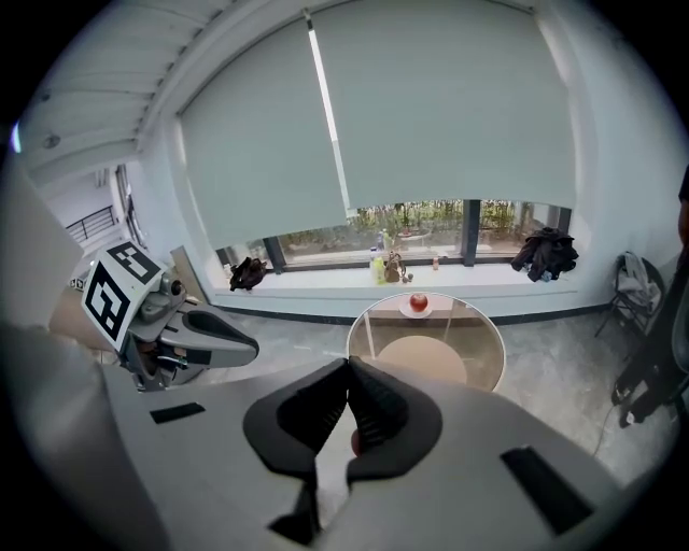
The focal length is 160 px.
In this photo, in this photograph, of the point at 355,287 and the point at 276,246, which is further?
the point at 276,246

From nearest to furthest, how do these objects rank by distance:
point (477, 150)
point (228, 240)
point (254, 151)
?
point (477, 150) < point (254, 151) < point (228, 240)

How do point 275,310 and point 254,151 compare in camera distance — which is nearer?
point 254,151

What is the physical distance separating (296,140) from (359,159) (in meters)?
0.493

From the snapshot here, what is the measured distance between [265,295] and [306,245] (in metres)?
0.649

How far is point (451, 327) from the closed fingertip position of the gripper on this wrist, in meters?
0.804

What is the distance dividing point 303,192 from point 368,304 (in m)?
1.004

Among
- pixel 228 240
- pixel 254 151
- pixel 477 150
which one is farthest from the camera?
pixel 228 240

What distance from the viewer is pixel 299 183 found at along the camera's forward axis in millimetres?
1111

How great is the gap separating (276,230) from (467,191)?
60.15 inches

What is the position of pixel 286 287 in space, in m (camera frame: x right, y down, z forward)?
(-0.532, 0.099, 1.404)

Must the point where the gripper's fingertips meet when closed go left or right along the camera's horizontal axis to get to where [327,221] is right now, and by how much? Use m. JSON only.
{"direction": "left", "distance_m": 0.136}

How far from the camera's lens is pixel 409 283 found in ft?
3.625

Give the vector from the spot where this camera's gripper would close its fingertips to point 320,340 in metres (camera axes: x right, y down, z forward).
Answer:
(-0.225, 0.514, 1.272)

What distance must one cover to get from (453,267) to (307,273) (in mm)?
1302

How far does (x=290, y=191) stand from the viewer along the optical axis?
1.155 meters

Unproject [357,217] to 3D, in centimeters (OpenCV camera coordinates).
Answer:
(9.8, -50.0, 133.1)

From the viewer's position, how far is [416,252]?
1354mm

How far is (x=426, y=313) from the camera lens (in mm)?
711

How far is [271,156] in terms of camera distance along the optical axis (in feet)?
3.416

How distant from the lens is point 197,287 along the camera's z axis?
191.5 centimetres

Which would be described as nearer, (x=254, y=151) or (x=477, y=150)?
(x=477, y=150)

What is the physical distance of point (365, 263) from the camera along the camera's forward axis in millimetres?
1413

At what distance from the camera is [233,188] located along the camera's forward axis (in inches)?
49.49

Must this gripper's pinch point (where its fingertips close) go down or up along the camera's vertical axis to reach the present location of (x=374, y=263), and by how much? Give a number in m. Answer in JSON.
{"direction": "up", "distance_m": 0.148}

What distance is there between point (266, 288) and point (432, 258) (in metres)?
1.518

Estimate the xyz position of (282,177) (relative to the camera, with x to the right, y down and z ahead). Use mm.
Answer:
(-500, -782, 1110)
